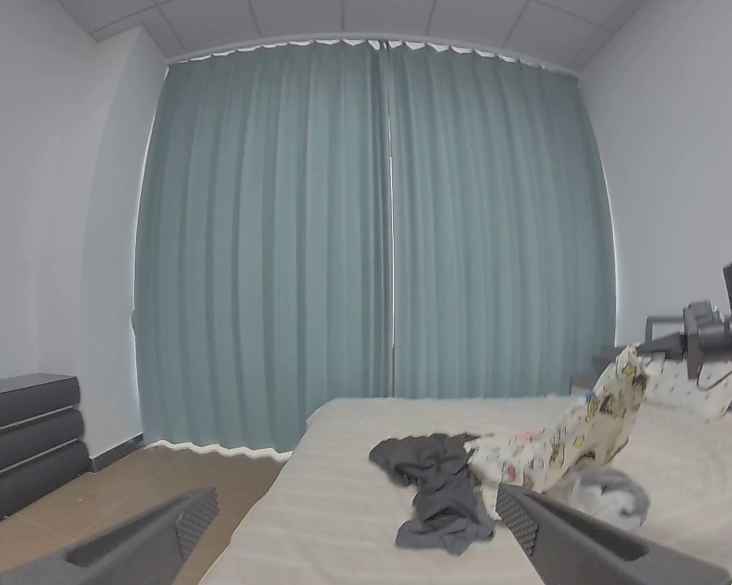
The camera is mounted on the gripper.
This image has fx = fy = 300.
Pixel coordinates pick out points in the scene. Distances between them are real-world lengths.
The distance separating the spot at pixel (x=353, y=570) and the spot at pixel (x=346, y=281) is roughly 1.47 m.
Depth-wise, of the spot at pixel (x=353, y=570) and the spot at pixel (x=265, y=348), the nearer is the spot at pixel (x=353, y=570).
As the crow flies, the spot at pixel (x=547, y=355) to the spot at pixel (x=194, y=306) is 2.24 m.
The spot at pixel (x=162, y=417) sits 1.60 m from the camera.
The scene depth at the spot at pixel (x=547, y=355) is 1.73 m.
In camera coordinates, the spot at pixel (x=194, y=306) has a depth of 1.68 m.
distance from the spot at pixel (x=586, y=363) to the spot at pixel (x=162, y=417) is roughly 2.92 m
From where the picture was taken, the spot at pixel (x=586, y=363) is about 1.78 m away.
